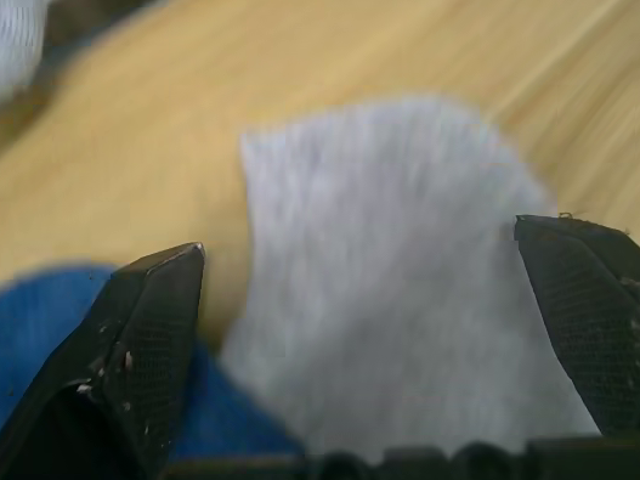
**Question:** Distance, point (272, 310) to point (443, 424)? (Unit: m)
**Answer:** 0.043 m

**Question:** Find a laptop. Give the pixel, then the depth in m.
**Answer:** No laptop in view

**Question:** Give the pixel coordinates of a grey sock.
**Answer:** (397, 294)

